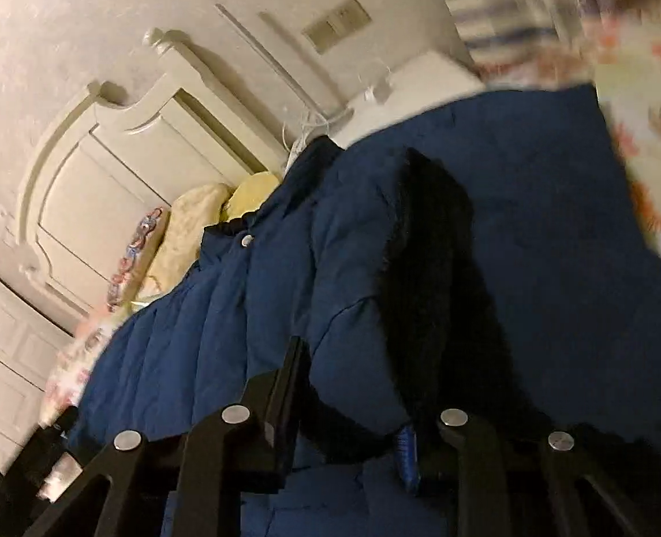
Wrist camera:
Tell me how far into the scene the spot at column 58, row 271 sits, measured from the camera. Round it.

Looks like 1.37 meters.

Find the real distance, not the image one, between the spot at column 368, row 19 and the spot at column 155, row 358. Round it.

Straight line: 0.92 meters.

What's the 3D distance the spot at column 405, row 506 to the spot at column 408, row 8? Round it.

That's roughly 1.01 meters.

Check whether the spot at column 405, row 506 lies at a greater depth than the spot at column 177, row 197. Yes or no?

no

what depth is the spot at column 368, row 19 at
Round it.

It's about 0.77 meters away.

Tell me the distance from the viewpoint to the spot at column 577, row 252. Round it.

I'd say 0.10 meters.

How far into the scene is the spot at column 155, row 358, counting from the camera? Round it.

Maybe 0.23 meters.

